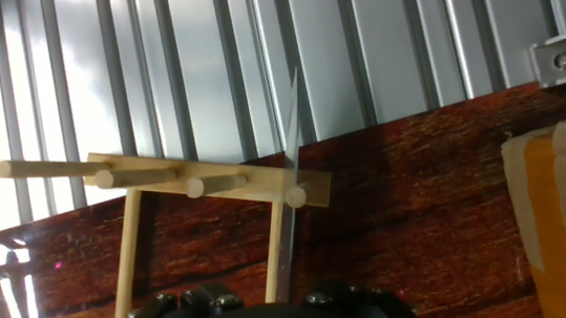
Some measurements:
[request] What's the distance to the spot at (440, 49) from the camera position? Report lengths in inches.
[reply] 11.8 inches.
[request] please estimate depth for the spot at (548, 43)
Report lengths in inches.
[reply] 11.2 inches.
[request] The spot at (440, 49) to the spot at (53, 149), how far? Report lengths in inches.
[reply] 10.4 inches.
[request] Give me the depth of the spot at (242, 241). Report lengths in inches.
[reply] 12.0 inches.
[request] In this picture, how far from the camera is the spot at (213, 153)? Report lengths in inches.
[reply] 12.3 inches.
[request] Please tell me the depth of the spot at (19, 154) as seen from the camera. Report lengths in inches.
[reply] 12.9 inches.
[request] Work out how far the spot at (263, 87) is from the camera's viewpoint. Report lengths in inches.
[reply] 12.3 inches.
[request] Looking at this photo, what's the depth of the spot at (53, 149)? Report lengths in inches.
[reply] 12.8 inches.
